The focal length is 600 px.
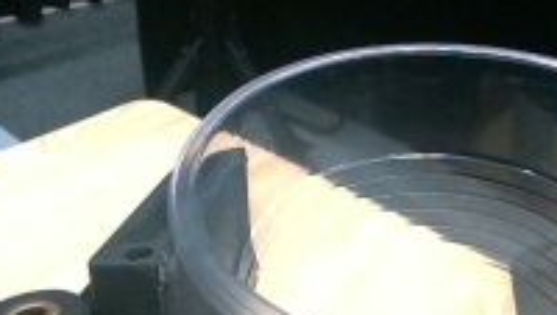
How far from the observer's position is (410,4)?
111.2cm

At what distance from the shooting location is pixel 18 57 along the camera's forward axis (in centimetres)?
207.5

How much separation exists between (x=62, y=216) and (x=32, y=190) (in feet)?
0.127

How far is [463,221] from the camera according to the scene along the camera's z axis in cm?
13.6

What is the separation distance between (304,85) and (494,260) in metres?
0.063

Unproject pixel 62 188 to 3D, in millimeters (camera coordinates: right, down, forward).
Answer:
(-148, 22, 449)

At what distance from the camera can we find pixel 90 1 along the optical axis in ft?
8.096

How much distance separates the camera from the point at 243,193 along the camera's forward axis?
10.2 centimetres

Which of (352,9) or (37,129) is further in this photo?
(37,129)

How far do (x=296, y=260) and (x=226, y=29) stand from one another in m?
1.378

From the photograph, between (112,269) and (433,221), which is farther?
(433,221)

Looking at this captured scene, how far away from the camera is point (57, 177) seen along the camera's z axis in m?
0.462

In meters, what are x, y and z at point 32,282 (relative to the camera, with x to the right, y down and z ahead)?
(-0.140, 0.073, 0.371)

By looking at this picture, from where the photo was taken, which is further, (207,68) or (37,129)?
(37,129)

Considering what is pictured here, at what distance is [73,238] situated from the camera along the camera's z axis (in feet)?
1.329

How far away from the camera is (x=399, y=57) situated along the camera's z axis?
12.0 cm

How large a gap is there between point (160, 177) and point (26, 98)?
59.52 inches
